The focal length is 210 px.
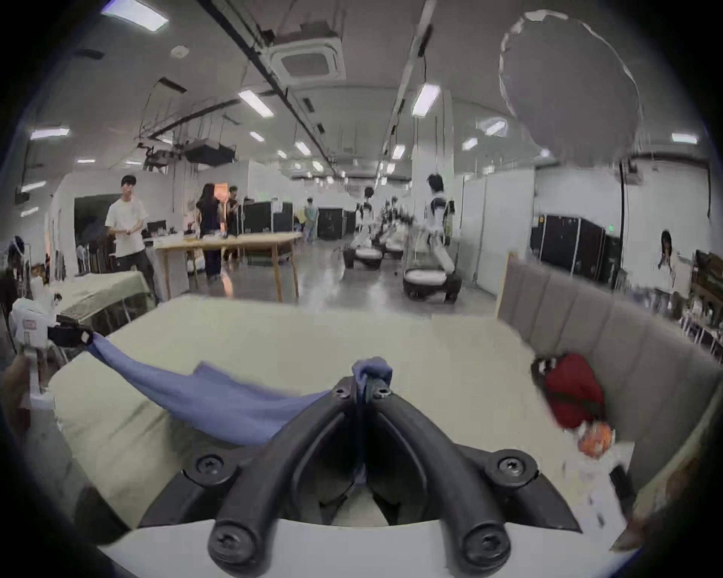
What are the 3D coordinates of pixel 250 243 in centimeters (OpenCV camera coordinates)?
(-99.1, -40.8, 170.9)

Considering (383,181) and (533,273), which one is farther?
(383,181)

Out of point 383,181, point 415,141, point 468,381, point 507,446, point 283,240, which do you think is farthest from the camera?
point 383,181

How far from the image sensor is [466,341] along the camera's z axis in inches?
31.25

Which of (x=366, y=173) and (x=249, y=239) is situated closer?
(x=249, y=239)

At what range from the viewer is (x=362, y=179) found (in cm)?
787.2

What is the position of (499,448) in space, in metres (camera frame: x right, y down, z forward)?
(0.314, 0.361, 0.326)

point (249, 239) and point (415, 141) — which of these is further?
point (415, 141)

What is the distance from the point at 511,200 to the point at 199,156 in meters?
7.690

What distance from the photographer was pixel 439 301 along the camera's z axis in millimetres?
2397

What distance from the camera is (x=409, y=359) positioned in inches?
27.09

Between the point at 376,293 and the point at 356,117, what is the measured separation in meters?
7.009

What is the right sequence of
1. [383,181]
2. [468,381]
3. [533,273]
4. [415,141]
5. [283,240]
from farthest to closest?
[383,181], [415,141], [283,240], [533,273], [468,381]

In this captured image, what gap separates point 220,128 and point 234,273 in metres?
6.489

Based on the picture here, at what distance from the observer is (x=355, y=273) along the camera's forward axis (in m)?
3.609

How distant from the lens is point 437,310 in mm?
2197

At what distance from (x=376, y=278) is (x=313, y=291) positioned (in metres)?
1.113

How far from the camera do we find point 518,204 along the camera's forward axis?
1.985 m

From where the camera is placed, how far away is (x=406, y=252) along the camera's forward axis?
452.3 centimetres

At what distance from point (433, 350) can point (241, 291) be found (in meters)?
2.663

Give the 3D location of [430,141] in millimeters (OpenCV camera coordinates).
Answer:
(1879, -4006, 4694)

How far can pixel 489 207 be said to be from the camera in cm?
259.4

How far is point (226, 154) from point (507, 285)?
7712mm
